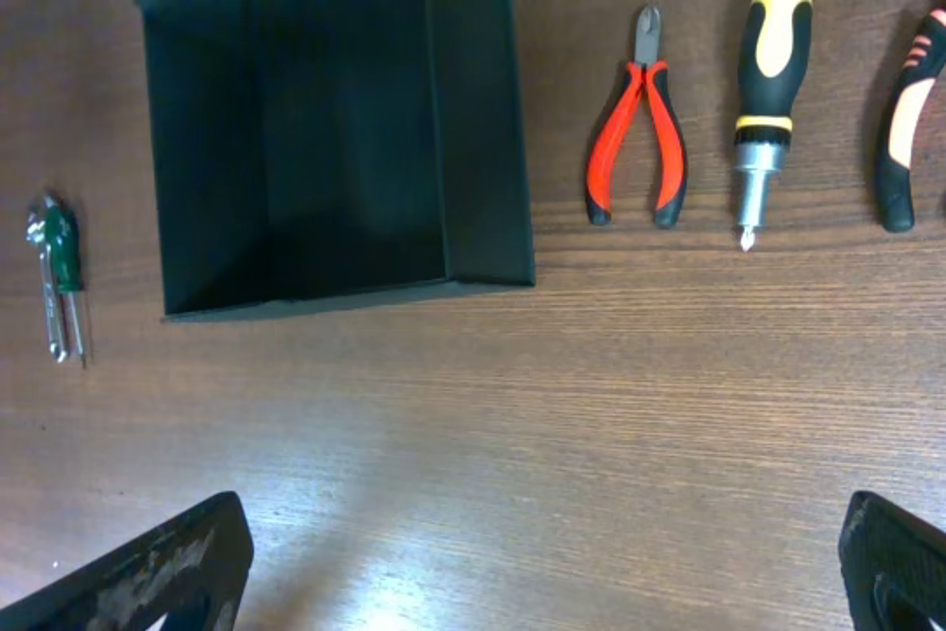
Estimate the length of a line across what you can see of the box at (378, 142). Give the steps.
Actual size ≈ 21.3 cm
Endpoints: (155, 163), (521, 130)
Size in pixels = √((521 - 155)² + (163 - 130)²) = 367 px
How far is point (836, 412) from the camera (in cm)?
26.3
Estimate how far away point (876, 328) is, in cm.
25.6
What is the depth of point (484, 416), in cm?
33.4
